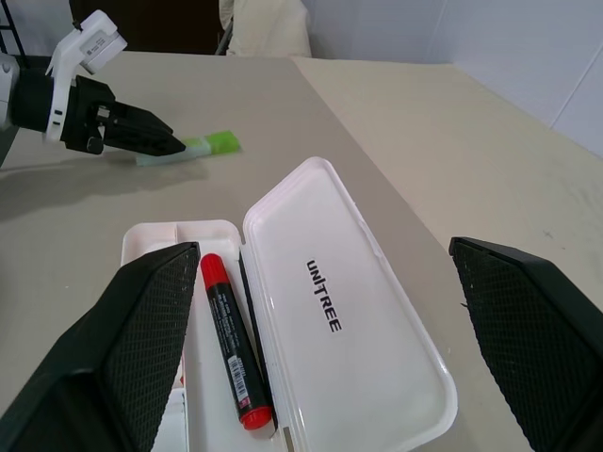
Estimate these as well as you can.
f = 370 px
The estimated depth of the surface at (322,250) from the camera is 244 millimeters.
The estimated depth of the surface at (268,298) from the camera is 259 millimeters.
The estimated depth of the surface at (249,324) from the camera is 262 millimeters.
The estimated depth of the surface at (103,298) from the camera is 68 millimeters.
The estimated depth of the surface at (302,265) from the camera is 251 millimeters.
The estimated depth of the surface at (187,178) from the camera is 379 millimeters.
